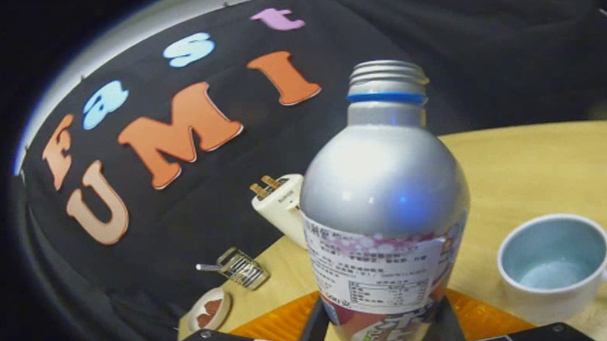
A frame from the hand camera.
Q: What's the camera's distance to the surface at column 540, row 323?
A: roughly 7.3 centimetres
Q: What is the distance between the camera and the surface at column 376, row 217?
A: roughly 7.0 centimetres
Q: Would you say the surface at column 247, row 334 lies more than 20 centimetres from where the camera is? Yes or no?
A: no
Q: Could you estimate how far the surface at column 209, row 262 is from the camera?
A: roughly 65.1 centimetres
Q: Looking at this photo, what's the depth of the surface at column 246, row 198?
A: roughly 66.3 centimetres
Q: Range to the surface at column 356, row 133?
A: roughly 8.6 centimetres
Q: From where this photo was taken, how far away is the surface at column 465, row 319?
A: roughly 7.3 centimetres
